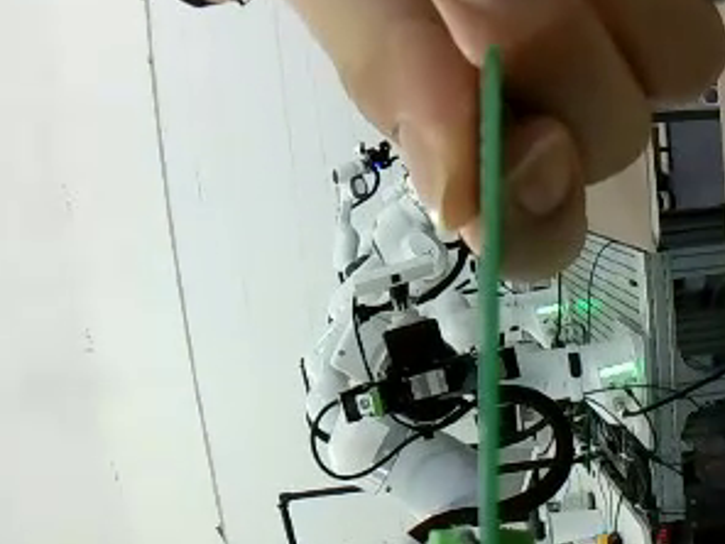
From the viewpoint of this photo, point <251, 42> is 195 in away.
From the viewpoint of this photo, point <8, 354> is 202 in away.
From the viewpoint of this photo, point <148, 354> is 204 in away.
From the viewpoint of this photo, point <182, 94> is 195 in away.
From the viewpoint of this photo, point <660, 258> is 69 in away.
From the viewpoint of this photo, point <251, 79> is 196 in away.
